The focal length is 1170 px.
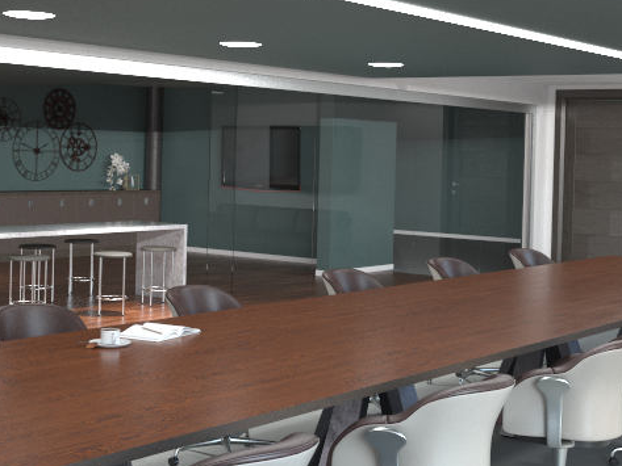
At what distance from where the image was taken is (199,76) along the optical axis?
8224 mm

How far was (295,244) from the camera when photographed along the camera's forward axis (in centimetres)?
928

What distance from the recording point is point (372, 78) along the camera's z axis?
383 inches

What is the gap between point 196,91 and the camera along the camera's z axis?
1566 cm

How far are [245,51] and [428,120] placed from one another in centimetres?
366

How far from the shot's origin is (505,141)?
12.0 meters

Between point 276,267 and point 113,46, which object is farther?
point 276,267

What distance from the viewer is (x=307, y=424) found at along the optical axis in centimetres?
605

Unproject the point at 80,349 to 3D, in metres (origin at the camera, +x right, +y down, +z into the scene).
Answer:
(-0.78, 0.39, 4.00)

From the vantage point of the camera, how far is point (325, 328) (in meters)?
4.61

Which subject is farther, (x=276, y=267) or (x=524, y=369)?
(x=276, y=267)

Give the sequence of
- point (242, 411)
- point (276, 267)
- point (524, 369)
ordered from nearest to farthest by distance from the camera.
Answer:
1. point (242, 411)
2. point (524, 369)
3. point (276, 267)

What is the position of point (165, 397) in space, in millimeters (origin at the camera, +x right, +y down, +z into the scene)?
(-406, 455, 3282)

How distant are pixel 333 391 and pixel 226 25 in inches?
116

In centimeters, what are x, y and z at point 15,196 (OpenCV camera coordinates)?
(-350, -44, 1382)

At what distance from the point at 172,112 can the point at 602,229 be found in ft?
20.8

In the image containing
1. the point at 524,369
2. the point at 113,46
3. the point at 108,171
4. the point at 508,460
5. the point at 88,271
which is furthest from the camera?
the point at 108,171

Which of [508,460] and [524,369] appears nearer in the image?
[508,460]

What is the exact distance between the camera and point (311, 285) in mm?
9483

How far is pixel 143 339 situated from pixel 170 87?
11910 mm

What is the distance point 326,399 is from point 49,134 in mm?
11931

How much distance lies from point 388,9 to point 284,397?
2.29 metres

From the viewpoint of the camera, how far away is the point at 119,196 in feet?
49.8
